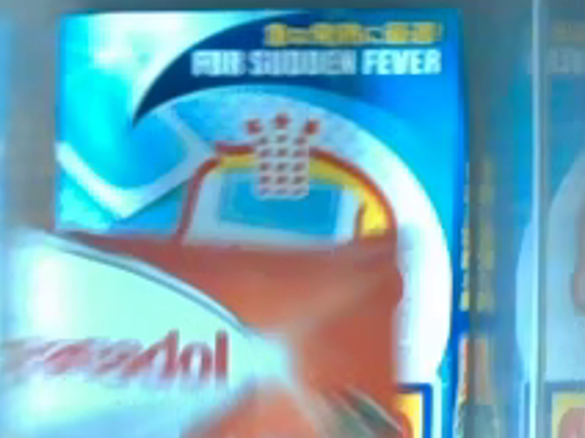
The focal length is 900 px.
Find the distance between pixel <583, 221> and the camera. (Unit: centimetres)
26.6 cm

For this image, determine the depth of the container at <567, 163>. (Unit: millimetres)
267 mm

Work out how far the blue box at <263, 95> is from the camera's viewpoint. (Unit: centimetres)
22.5 cm

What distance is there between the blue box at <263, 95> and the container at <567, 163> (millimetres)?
96 mm

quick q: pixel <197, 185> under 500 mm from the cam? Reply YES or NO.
YES

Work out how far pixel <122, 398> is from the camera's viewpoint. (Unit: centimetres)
21.4 cm

